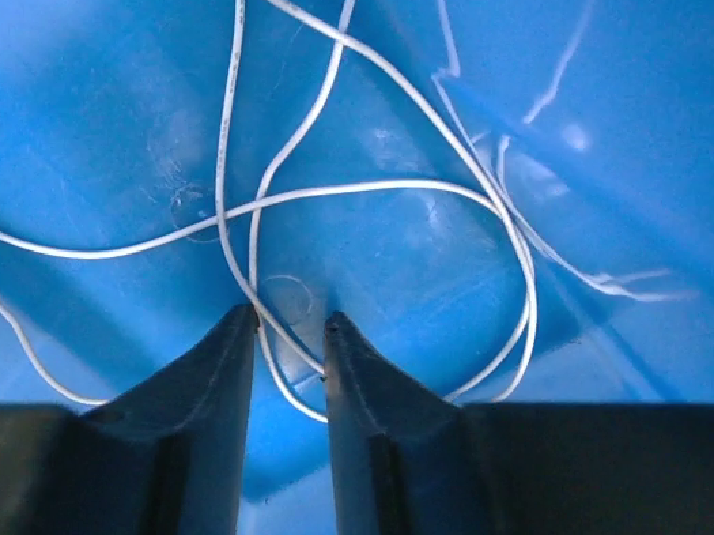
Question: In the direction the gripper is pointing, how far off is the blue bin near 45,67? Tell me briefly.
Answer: 3.0 cm in the pointing direction.

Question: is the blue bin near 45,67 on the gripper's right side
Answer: No

